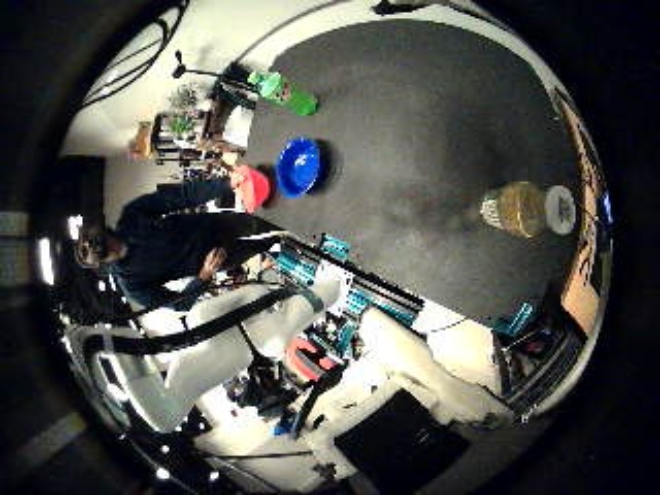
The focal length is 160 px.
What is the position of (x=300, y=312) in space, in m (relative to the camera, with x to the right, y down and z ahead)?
(-0.070, 0.173, 0.377)

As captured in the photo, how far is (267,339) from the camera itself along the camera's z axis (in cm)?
30.2

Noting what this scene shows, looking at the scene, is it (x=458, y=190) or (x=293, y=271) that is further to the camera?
(x=293, y=271)

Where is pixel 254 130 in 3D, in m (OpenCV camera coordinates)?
(-0.343, -0.534, 0.600)

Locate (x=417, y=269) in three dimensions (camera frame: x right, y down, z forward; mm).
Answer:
(199, 56, 320)

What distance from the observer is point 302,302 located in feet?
1.31

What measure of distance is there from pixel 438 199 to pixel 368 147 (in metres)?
0.20

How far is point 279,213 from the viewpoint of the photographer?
1.831 ft

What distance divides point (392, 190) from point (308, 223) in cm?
26.4

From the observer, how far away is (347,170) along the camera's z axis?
1.257 feet

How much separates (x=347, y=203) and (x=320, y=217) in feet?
0.31

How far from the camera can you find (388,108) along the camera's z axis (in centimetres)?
29.1

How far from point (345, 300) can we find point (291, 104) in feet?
2.12

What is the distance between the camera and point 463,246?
25.7 cm

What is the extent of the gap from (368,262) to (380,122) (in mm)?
352

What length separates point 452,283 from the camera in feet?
0.90

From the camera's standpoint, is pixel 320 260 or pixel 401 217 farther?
pixel 320 260

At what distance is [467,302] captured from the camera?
25.7cm

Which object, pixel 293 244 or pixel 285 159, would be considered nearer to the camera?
pixel 285 159

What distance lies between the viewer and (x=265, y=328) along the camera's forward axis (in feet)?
1.03

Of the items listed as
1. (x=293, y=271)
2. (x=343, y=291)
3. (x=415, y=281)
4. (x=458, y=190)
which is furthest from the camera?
(x=293, y=271)

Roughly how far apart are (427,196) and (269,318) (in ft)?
1.45

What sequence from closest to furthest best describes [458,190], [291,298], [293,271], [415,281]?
[458,190] → [415,281] → [291,298] → [293,271]
